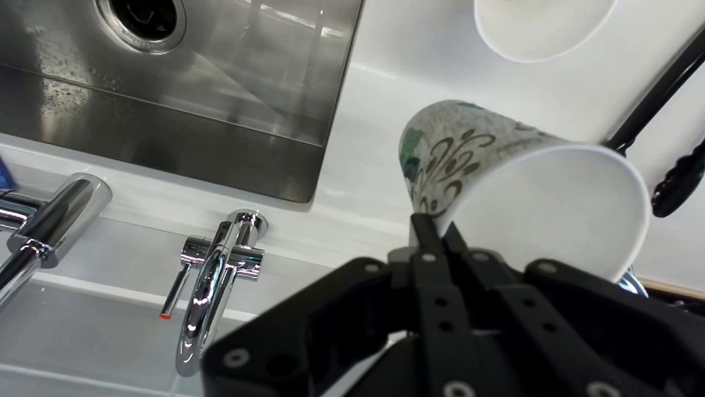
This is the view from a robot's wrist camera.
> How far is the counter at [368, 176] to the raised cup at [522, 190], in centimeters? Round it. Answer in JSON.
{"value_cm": 29}
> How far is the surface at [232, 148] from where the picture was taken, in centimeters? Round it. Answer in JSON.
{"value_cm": 61}
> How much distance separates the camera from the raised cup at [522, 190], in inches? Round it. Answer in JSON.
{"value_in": 8}
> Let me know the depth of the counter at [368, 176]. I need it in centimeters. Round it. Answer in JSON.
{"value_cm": 49}
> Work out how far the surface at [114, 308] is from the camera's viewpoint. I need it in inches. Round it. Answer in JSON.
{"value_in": 19}
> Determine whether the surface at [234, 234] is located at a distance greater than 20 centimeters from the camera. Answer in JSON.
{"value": true}
